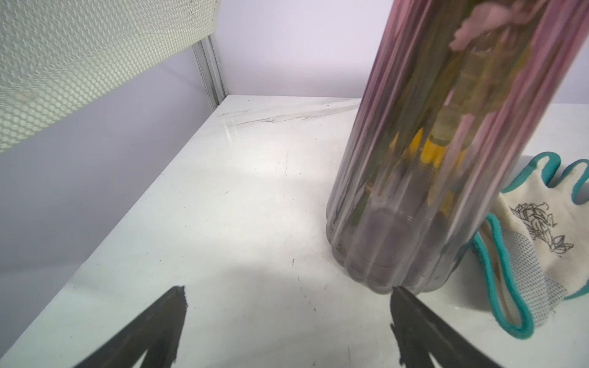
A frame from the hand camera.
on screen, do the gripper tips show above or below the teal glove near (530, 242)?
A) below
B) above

A)

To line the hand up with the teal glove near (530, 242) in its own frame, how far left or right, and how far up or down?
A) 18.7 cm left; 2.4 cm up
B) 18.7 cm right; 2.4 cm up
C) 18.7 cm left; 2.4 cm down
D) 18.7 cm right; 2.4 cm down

D)

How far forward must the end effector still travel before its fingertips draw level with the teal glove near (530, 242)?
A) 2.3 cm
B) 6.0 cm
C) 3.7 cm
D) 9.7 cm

B)

